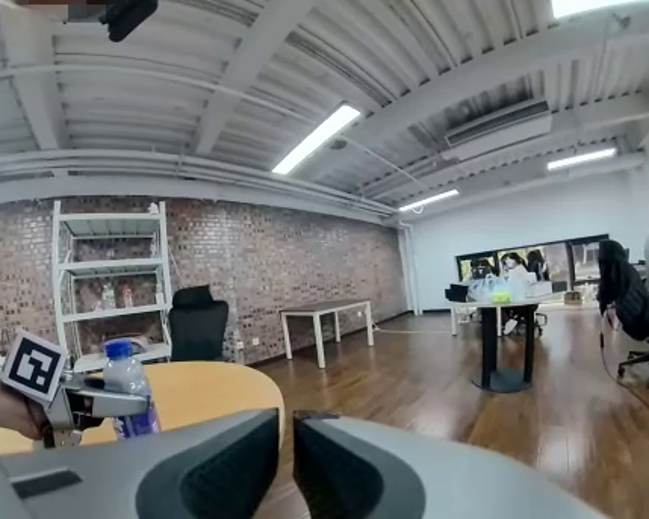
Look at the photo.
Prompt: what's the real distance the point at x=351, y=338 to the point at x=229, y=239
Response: around 2.54 metres

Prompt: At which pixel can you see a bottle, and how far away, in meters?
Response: x=136, y=419, 0.19 metres

